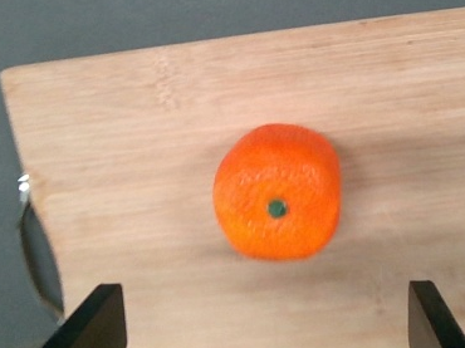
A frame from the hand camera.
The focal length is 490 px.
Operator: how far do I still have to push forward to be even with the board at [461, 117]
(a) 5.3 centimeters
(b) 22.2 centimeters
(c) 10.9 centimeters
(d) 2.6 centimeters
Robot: c
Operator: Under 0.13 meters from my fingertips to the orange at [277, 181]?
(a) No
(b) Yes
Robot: b
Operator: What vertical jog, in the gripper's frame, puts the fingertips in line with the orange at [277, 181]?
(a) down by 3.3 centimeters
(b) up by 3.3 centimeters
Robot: b
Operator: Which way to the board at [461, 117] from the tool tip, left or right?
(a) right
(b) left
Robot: a
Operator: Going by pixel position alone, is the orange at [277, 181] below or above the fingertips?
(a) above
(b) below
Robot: a
